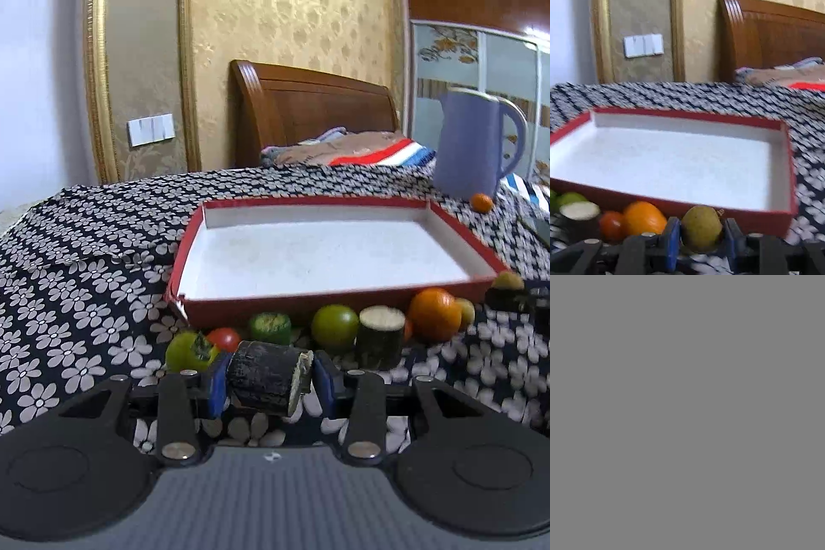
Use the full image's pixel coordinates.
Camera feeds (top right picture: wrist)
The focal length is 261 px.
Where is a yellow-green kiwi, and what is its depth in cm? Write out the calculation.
Position in the image: (701, 228)
Endpoints: (701, 205), (701, 252)
Span in pixels = 252 - 205 = 47 px
Physical span ~ 2.5 cm
Distance = focal length * physical span / span in pixels = 261 * 2.5 / 47 = 13.9 cm
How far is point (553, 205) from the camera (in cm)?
24.1
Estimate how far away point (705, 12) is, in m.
1.171
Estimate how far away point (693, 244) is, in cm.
12.8
